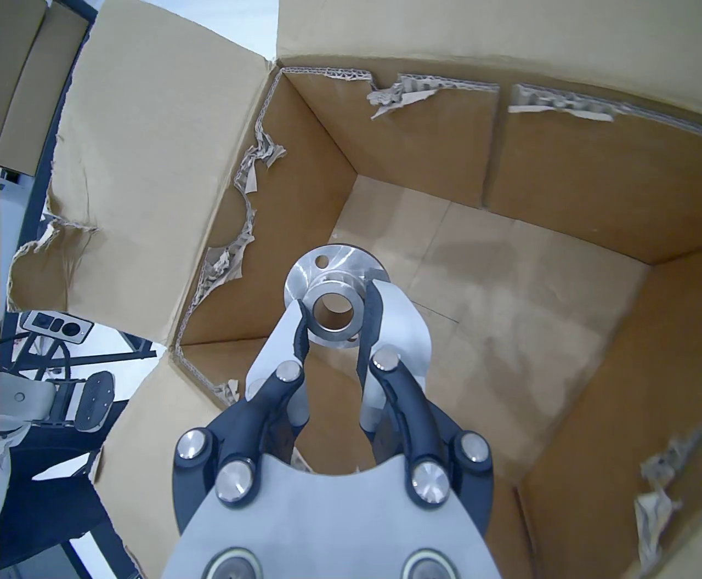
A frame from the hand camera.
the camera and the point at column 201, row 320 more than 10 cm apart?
Yes
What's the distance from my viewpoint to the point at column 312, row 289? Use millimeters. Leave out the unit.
118
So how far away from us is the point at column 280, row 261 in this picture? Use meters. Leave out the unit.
0.274
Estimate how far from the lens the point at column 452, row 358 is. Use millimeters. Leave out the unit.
268
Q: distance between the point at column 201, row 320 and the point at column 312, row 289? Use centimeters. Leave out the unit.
15.2
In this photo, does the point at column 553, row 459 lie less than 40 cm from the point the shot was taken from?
Yes
